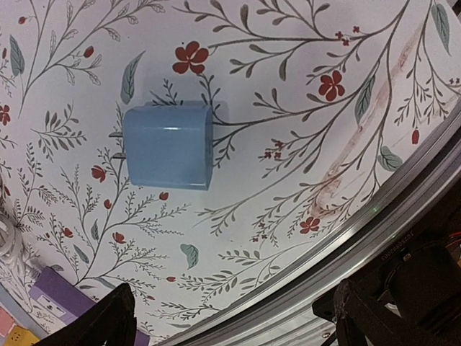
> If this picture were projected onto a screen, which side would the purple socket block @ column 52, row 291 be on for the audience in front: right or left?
Left.
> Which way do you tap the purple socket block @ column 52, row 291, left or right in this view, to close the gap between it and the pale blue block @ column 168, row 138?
Right.
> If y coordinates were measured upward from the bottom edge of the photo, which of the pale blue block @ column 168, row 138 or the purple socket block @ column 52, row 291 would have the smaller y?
The purple socket block.
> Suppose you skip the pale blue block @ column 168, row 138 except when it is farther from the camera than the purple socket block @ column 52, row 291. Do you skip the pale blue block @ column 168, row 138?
Yes.
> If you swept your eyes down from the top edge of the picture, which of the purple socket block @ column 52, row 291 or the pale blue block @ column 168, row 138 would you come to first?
The pale blue block.
